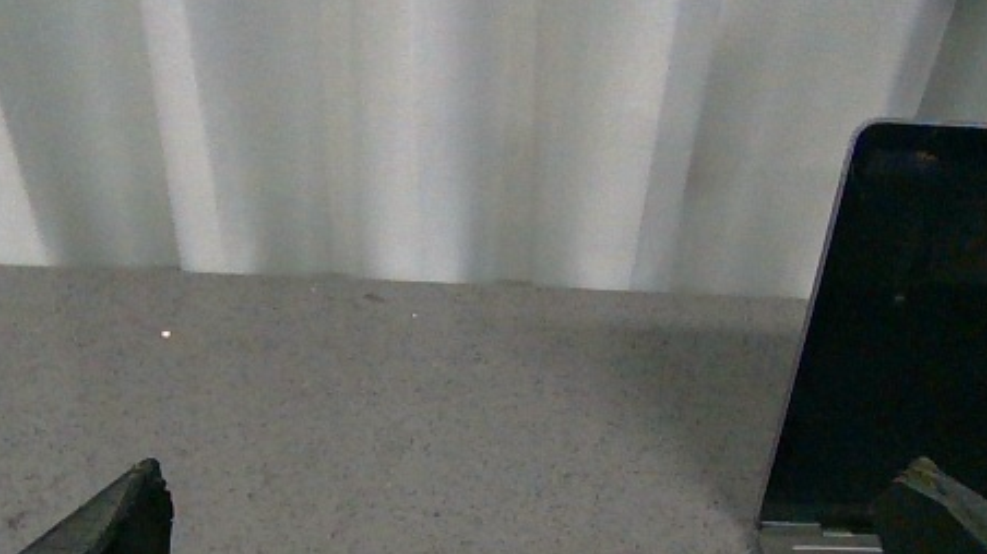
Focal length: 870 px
fingertips to the laptop located at (972, 341), forward component along the approach axis only?
A: 24.3 centimeters
B: 46.7 centimeters

A

Does the end effector have to travel left to line up with the laptop located at (972, 341)?
A: No
B: Yes

A

